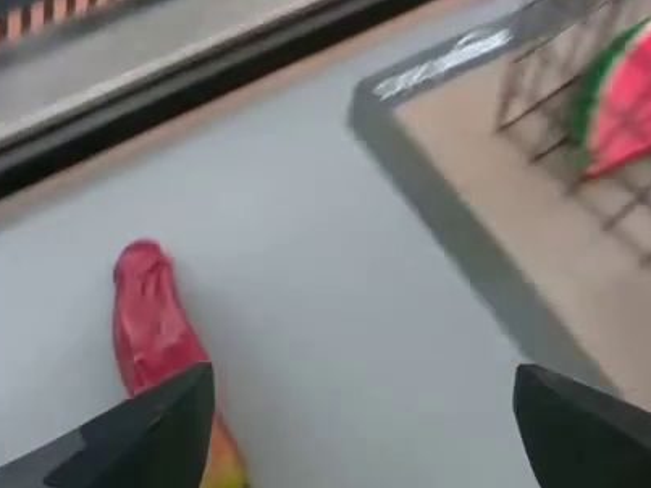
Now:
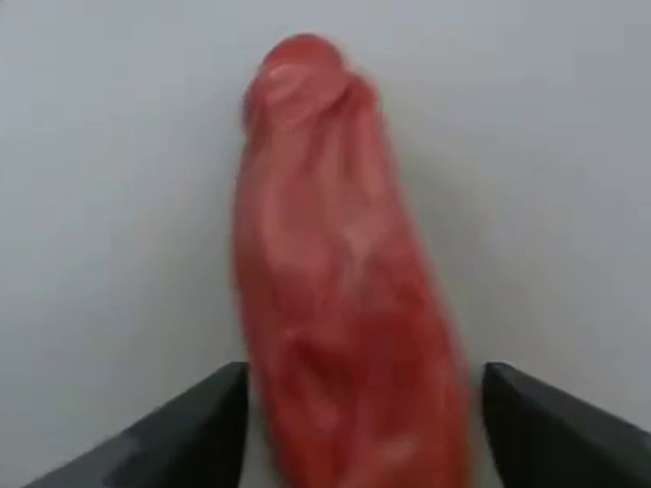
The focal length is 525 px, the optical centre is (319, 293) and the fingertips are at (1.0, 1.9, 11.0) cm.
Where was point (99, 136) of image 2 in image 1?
[44, 294]
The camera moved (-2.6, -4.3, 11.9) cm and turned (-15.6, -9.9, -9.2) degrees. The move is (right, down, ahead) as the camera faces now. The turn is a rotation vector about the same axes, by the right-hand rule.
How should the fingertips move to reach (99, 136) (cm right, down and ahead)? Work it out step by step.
Same point in image 1: (44, 294)
Lens distortion: small
Corrected for the turn = (44, 294) rotated by (15.6, 9.9, 9.2) degrees = (156, 116)
Parallax in x = 156 - 99 = 57 px
Pixels from centre = 156 - 319 = -163 px
Depth = (focal length · move right - pixels from centre · move ahead) / parallax = (525 · (-2.6) - (-163) · 11.9) / 57 = (-1365 - (-1939.7)) / 57 = 574.7 / 57 = 10.1 cm
Right of the camera = (x - centre x) · depth / focal length = (99 - 319) · 10.1 / 525 = -4.2 cm
Down from the camera = (y - centre y) · depth / focal length = (136 - 293) · 10.1 / 525 = -3.0 cm
From the fingertips = (right, down, depth) - fingertips = (-4.2, -3.0, 10.1) - (1.0, 1.9, 11.0) = (-5.2, -4.9, -0.9) cm
Between the fingers? no
